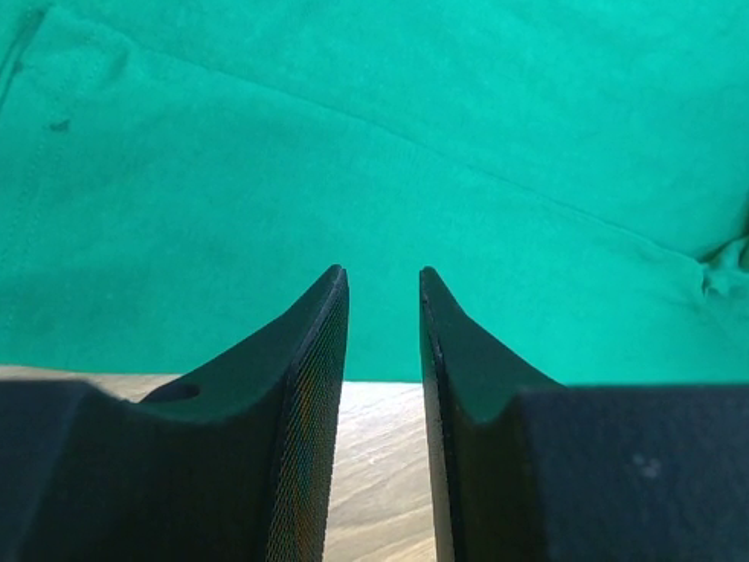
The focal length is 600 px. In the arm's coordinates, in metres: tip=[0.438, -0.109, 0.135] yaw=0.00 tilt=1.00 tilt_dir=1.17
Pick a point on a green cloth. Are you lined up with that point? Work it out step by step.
Green cloth: pixel (534, 66)
Going straight down, the gripper lands at: (245, 252)
Error right in the image ~ 0.157 m
Error up in the image ~ 0.095 m
Image right, in the arm's axes = (cos(yaw), sin(yaw)) = (cos(0.00), sin(0.00)) = (1.000, 0.000)
Image up, in the arm's axes = (-sin(yaw), cos(yaw)) = (0.000, 1.000)
Move = error right * image right + error up * image up = 0.157 * (1.000, 0.000) + 0.095 * (0.000, 1.000) = (0.157, 0.095) m
Goal = tip + move = (0.438, -0.109) + (0.157, 0.095) = (0.595, -0.014) m
Distance to move = sqrt(0.157**2 + 0.095**2) = 0.184 m
Lined up (within 0.02 m)? 0.184 >= 0.02, so no
